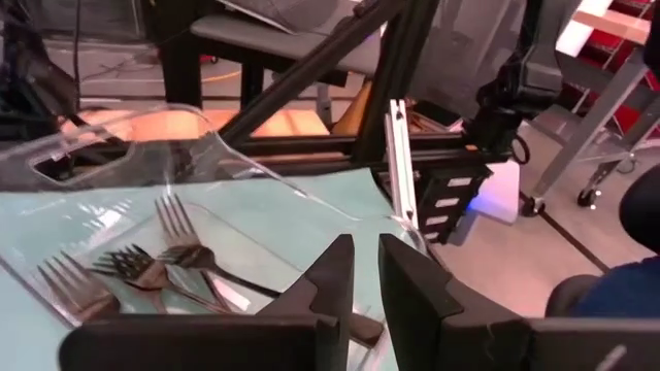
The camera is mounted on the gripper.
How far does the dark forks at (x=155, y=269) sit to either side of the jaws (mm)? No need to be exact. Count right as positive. -157
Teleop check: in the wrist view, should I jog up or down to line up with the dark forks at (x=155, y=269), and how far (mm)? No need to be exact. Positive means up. -101
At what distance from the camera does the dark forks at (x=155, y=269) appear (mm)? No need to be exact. 273
